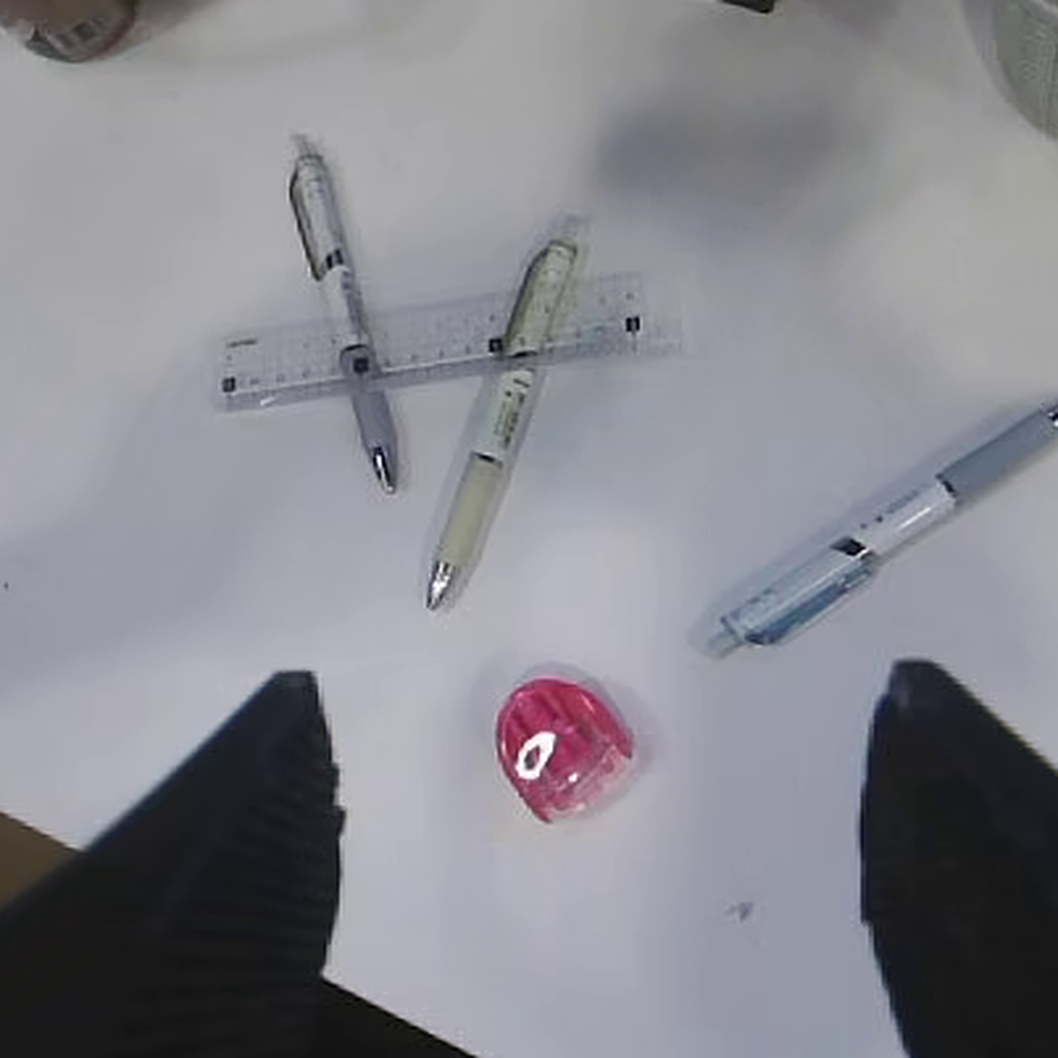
the pink sharpener grasp width (cm) = 4.0
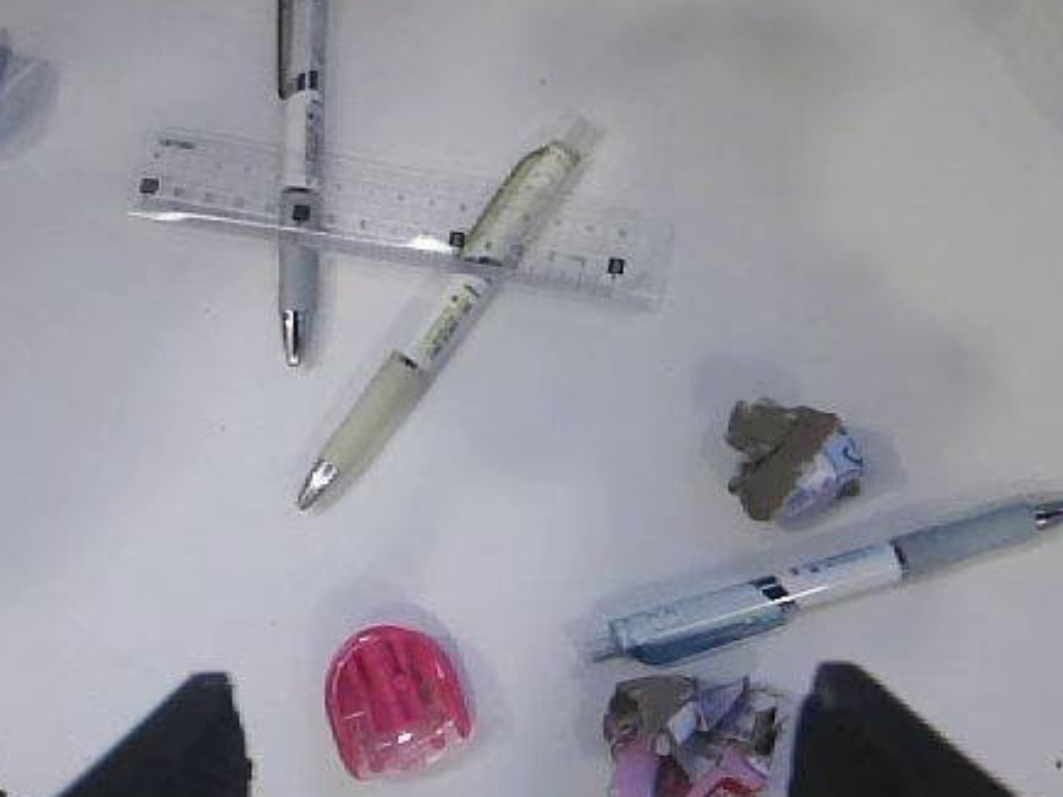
the pink pencil sharpener grasp width (cm) = 3.9
